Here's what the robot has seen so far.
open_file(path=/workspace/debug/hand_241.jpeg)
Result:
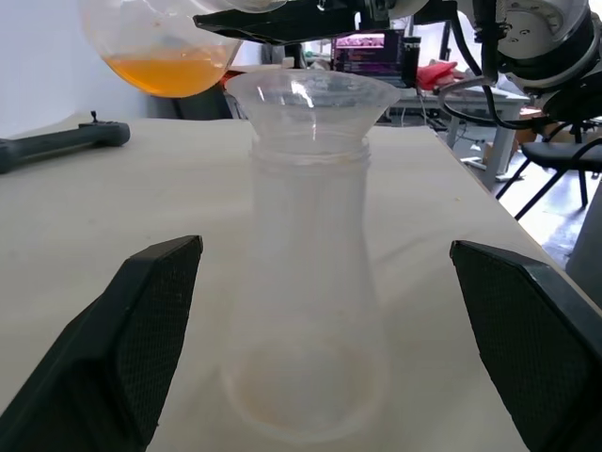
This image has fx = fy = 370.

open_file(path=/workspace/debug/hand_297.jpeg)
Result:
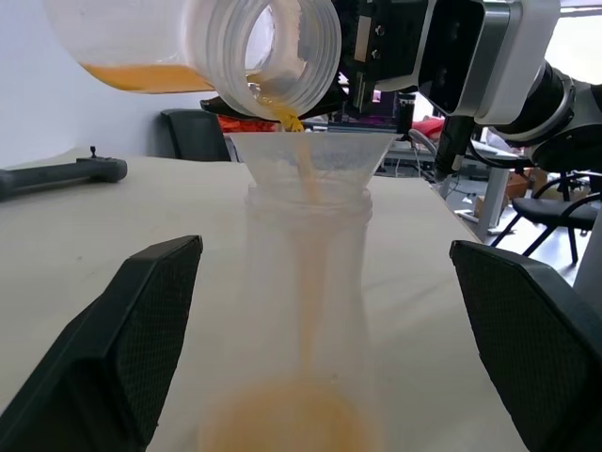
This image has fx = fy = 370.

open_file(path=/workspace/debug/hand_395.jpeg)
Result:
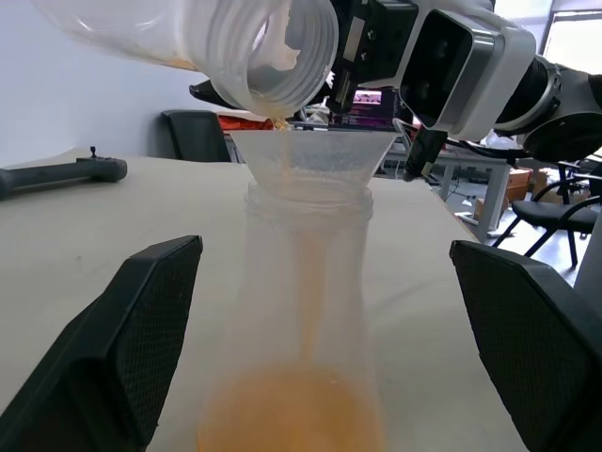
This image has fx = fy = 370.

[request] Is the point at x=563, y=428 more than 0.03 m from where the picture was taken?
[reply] yes
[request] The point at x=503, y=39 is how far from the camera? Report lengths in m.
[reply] 0.139
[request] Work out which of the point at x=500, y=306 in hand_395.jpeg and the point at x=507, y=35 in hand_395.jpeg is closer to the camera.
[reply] point at x=500, y=306 in hand_395.jpeg
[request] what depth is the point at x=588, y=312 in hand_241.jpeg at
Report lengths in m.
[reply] 0.062
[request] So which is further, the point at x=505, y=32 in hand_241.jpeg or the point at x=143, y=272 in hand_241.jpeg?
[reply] point at x=505, y=32 in hand_241.jpeg
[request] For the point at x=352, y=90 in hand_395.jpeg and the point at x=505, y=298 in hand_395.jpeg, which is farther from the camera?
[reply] point at x=352, y=90 in hand_395.jpeg
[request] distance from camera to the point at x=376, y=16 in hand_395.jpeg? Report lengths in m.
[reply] 0.165
